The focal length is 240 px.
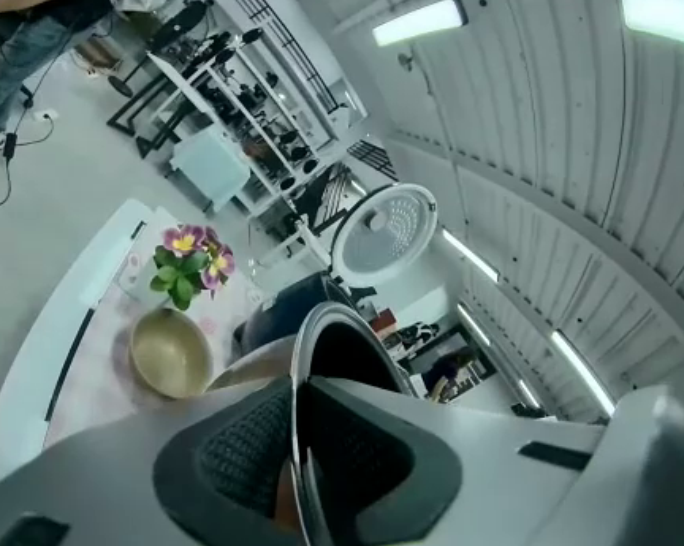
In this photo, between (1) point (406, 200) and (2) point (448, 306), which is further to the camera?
(2) point (448, 306)

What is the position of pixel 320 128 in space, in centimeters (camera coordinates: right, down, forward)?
(-27.1, -227.6, 342.8)

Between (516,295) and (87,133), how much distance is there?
5.49m

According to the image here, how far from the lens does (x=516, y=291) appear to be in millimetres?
3553

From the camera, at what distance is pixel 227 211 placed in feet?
9.13

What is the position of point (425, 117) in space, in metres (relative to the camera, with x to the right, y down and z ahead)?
(1.205, -2.081, 2.928)

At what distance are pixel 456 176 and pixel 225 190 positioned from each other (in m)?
2.84

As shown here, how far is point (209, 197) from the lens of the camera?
6.881 feet

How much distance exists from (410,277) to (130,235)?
5.22 m

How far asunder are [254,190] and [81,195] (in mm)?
2902

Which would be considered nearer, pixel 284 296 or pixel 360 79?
pixel 284 296

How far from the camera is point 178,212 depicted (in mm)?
1767

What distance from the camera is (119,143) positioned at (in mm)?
1349

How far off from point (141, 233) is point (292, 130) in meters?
3.20

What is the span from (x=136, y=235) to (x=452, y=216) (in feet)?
14.66

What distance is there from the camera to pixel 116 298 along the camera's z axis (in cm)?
22.5

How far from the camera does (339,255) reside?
0.48 metres

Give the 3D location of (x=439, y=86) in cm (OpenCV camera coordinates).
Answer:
(116.2, -202.7, 222.8)

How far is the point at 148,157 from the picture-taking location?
1667mm

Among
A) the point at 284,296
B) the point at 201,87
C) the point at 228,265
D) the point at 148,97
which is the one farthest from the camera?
the point at 201,87

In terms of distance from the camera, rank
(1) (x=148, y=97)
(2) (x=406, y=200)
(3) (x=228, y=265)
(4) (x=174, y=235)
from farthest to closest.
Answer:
(1) (x=148, y=97)
(2) (x=406, y=200)
(3) (x=228, y=265)
(4) (x=174, y=235)

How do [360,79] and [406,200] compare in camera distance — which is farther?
[360,79]

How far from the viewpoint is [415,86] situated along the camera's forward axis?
8.357 feet
